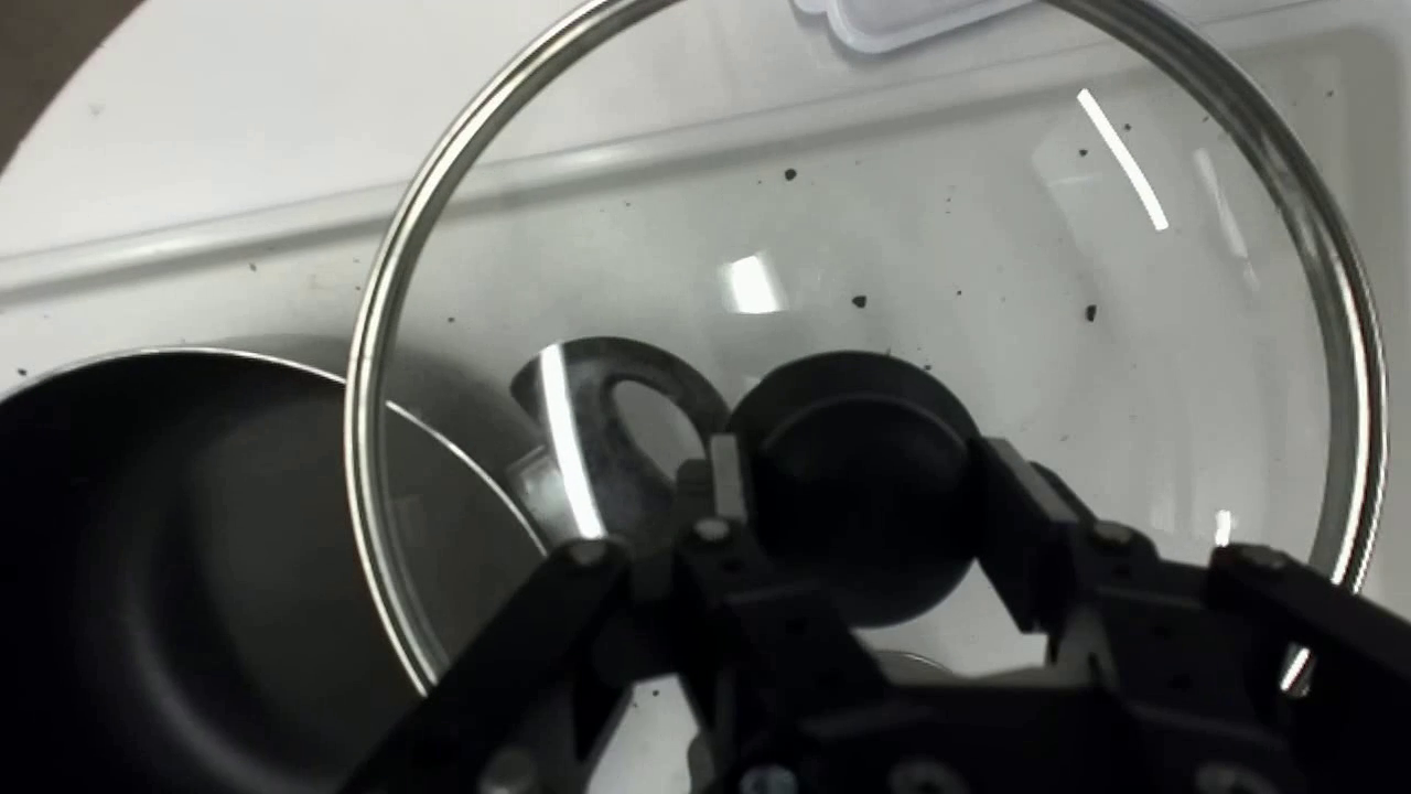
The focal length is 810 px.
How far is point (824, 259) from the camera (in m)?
0.348
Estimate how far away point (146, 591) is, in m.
0.366
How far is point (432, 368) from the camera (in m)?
0.357
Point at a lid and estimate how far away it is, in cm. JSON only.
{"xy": [1011, 211], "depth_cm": 34.4}
